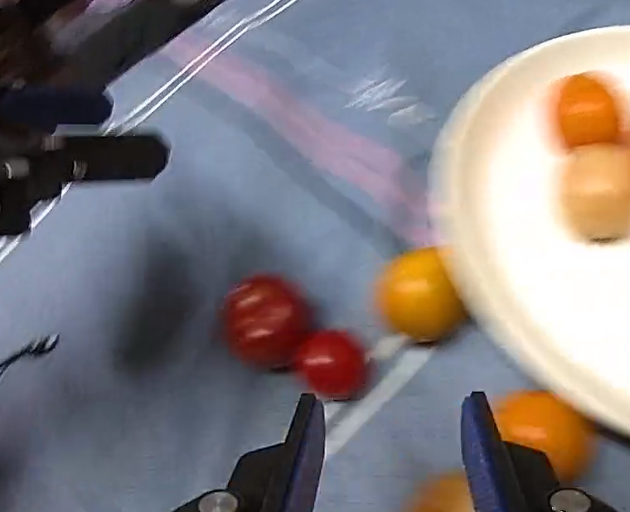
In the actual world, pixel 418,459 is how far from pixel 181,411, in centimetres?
11.6 centimetres
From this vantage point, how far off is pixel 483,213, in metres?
0.224 metres
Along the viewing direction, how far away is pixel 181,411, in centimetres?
23.6 centimetres
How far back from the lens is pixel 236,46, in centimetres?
40.3 centimetres
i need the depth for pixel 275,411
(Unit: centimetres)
22.1 centimetres
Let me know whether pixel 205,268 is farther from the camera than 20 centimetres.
yes
